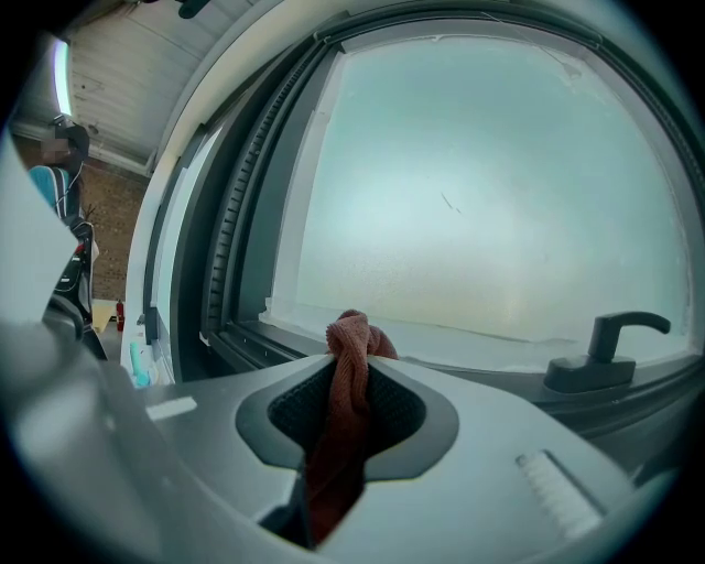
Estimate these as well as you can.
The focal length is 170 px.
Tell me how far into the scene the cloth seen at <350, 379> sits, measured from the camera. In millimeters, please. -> About 86 mm
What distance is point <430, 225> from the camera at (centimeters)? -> About 15.2 cm
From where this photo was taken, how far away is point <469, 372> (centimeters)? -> About 11.4 cm
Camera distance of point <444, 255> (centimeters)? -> About 14.3 cm
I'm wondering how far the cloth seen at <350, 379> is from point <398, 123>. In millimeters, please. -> About 293 mm
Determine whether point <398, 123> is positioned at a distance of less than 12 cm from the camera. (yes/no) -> No
